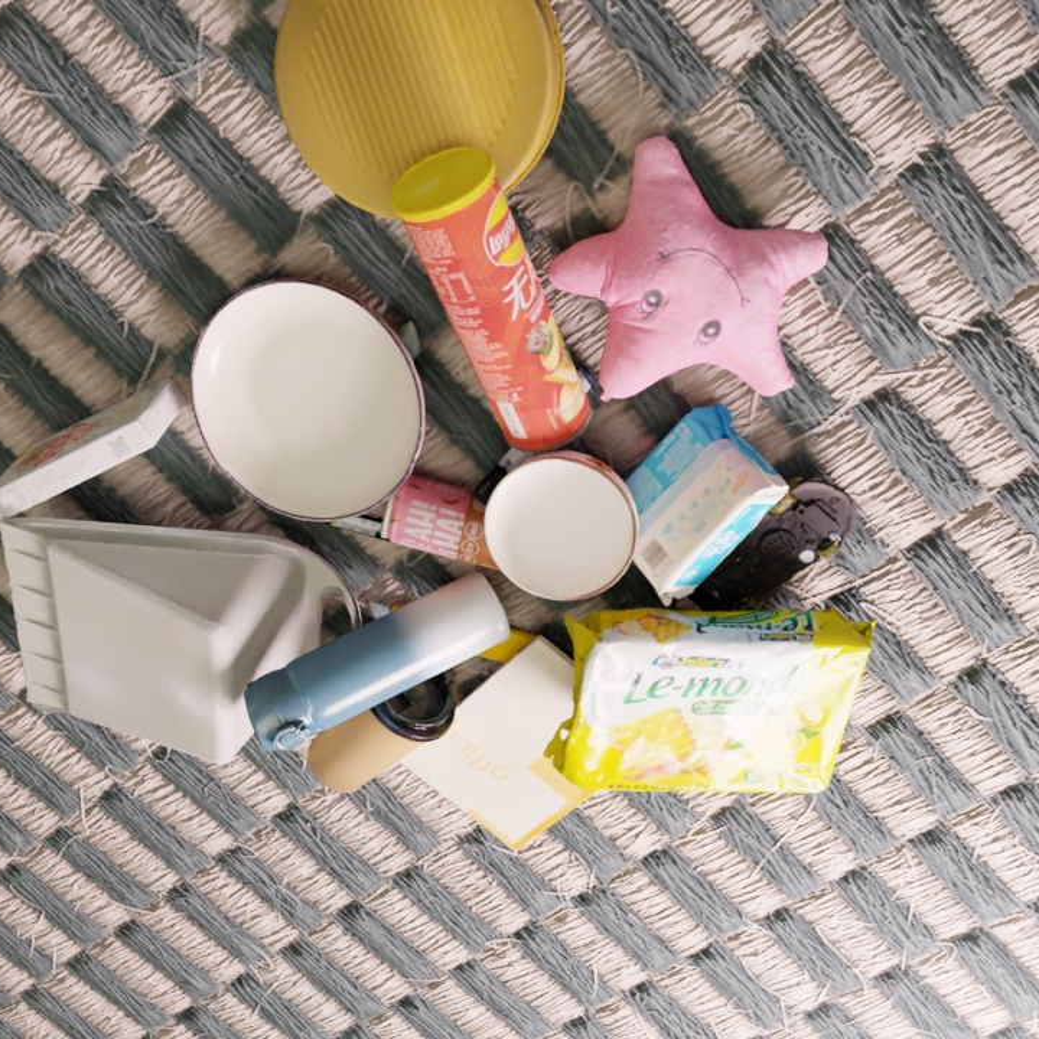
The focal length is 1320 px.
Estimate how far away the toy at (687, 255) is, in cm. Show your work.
Edges: (550, 264), (826, 264)
Actual size parallel to the image plane ≈ 19.5 cm
Size in pixels = 826 - 550 = 276 px
Depth = focal length · actual size / size in pixels = 1320 · 19.5 / 276 = 93.3 cm
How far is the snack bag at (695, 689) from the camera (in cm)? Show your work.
Edges: (573, 700), (854, 700)
Actual size parallel to the image plane ≈ 22.2 cm
Size in pixels = 854 - 573 = 281 px
Depth = focal length · actual size / size in pixels = 1320 · 22.2 / 281 = 104.3 cm
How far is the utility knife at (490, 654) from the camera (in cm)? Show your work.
Edges: (366, 607), (536, 639)
Actual size parallel to the image plane ≈ 14.8 cm
Size in pixels = √((536 - 366)² + (639 - 607)²) = 173 px
Depth = focal length · actual size / size in pixels = 1320 · 14.8 / 173 = 112.9 cm
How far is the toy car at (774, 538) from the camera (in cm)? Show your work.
Edges: (840, 489), (723, 611)
Actual size parallel to the image plane ≈ 13.3 cm
Size in pixels = √((840 - 723)² + (611 - 489)²) = 169 px
Depth = focal length · actual size / size in pixels = 1320 · 13.3 / 169 = 103.9 cm
